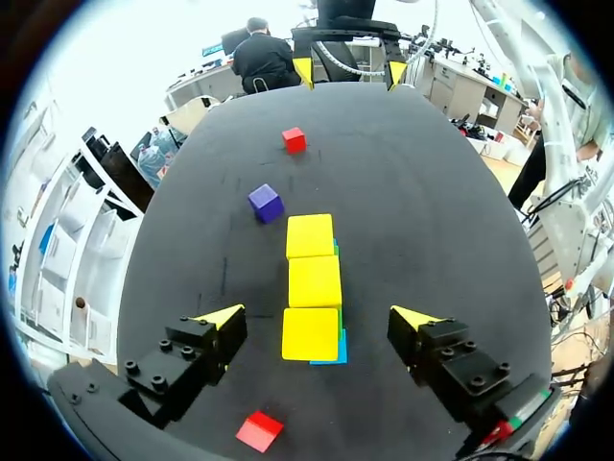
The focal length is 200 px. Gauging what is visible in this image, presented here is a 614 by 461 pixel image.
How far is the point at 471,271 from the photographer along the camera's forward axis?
190 millimetres

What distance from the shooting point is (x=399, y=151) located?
303mm

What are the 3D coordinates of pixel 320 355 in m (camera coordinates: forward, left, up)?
(0.093, -0.002, -0.064)

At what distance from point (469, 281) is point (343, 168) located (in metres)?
0.23

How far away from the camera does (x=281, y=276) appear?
21.2 cm

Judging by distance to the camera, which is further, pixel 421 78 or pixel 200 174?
pixel 421 78

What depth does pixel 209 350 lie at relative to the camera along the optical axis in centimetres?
6.1

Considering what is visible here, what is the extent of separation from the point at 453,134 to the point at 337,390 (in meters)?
0.50

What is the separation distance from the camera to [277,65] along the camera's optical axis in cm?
116.3

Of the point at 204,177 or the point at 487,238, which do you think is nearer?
the point at 487,238

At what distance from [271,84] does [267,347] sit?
177.1 centimetres

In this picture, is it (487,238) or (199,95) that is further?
(199,95)

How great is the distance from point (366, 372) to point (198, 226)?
28.1 centimetres

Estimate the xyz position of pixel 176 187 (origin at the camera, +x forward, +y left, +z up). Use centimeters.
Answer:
(31.3, 26.9, 9.0)

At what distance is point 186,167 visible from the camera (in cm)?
34.3

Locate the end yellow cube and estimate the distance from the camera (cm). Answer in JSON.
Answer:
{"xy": [311, 333], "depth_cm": 9.9}

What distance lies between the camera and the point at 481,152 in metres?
1.31

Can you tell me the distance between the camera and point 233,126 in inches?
15.93
